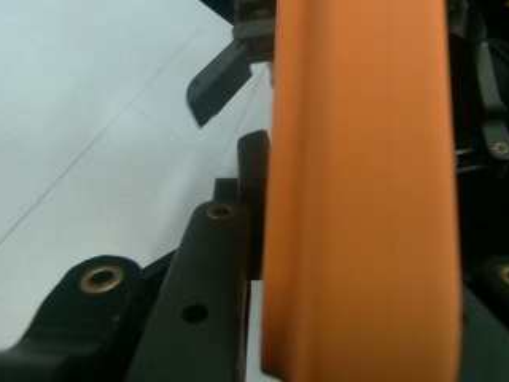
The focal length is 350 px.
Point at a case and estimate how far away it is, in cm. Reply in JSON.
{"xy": [360, 190], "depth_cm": 5.1}
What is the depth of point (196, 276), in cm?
6.4
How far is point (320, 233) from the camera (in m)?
0.051
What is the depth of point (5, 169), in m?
0.207
